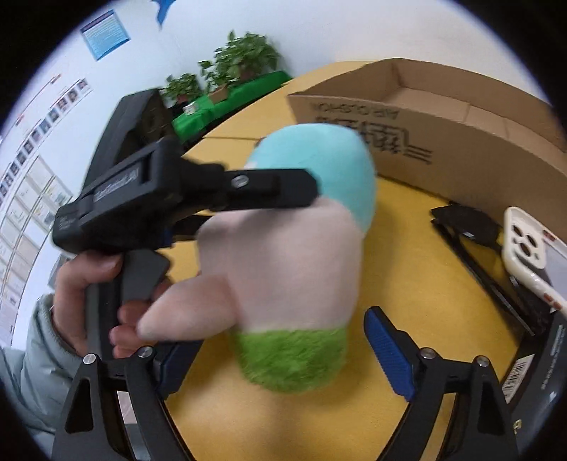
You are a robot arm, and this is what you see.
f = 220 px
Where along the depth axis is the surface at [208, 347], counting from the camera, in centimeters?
16.4 cm.
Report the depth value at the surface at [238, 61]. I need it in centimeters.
82.2 cm.
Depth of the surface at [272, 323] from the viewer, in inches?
3.7 in.
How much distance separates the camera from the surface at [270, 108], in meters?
0.480 m.
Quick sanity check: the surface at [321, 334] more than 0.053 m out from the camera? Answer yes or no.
Yes.
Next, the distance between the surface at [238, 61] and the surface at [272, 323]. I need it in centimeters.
125.8 cm.
